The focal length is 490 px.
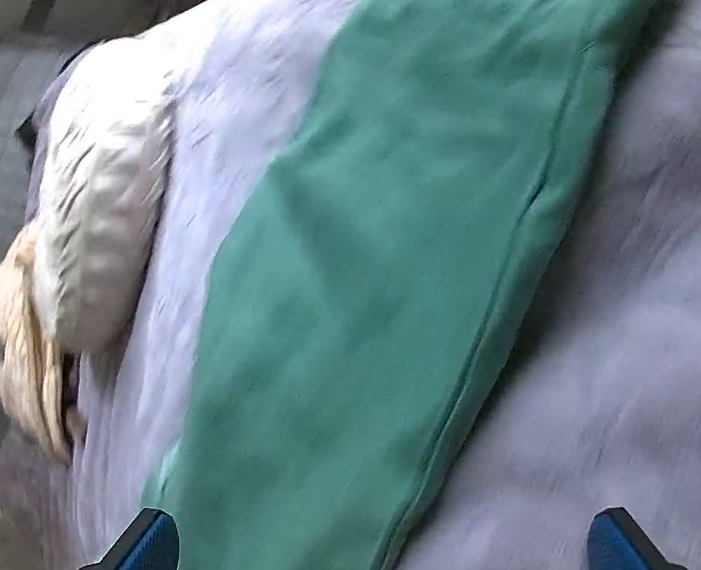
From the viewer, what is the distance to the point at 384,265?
0.182 metres

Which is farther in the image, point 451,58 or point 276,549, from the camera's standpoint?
point 276,549

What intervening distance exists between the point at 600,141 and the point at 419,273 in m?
0.076

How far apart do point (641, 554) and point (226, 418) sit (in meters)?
0.211

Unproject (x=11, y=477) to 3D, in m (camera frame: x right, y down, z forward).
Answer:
(-1.225, 0.609, 1.331)

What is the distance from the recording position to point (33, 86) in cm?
122.6

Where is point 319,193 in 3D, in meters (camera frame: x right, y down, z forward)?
(-0.014, -0.041, 0.217)

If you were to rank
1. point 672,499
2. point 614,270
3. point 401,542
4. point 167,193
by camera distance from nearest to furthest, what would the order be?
point 672,499 → point 614,270 → point 401,542 → point 167,193

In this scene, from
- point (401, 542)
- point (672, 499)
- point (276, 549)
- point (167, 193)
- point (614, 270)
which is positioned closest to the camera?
point (672, 499)

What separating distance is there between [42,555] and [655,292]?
6.339ft

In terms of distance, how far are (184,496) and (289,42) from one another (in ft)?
0.931

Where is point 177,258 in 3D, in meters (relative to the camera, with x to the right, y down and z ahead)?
(-0.145, -0.026, 0.394)

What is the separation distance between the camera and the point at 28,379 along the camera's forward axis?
2.395 ft

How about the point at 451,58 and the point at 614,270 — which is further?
the point at 451,58

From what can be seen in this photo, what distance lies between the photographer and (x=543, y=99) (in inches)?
5.17

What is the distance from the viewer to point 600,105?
118mm

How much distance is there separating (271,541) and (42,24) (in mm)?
1743

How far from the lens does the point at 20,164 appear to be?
127.7cm

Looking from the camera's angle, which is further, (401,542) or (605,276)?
(401,542)

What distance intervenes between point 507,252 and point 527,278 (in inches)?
0.42

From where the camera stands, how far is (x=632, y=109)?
0.117 meters

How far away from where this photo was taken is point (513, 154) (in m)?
0.141

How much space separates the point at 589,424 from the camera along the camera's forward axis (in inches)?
4.64
